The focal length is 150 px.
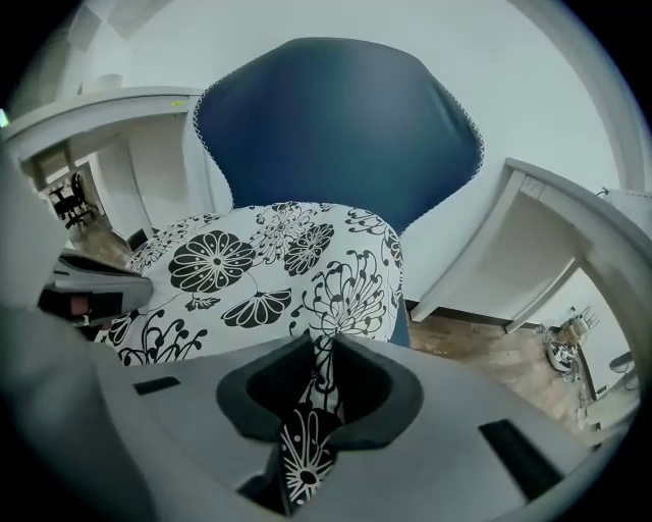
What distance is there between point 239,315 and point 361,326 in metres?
0.104

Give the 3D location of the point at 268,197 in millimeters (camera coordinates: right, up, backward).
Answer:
(-108, 116, -266)

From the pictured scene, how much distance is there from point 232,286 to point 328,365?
0.114m

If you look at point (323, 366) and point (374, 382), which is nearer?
point (374, 382)

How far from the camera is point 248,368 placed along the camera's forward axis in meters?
0.057

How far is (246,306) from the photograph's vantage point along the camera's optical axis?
12.8 centimetres

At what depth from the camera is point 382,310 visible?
12.6 centimetres

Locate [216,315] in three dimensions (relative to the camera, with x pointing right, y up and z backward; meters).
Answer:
(-0.100, -0.051, -0.118)

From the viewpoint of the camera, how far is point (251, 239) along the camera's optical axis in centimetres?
17.6

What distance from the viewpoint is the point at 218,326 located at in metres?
0.113

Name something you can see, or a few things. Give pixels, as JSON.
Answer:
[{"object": "dark blue backrest", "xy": [335, 122]}]

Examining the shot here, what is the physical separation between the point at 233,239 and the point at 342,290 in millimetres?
144

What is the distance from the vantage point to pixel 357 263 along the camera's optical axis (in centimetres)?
12.8

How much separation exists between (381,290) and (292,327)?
81 millimetres

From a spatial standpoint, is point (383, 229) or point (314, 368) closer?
point (314, 368)

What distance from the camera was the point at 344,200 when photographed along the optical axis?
9.62 inches

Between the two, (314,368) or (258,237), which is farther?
(258,237)

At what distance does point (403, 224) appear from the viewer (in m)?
0.254
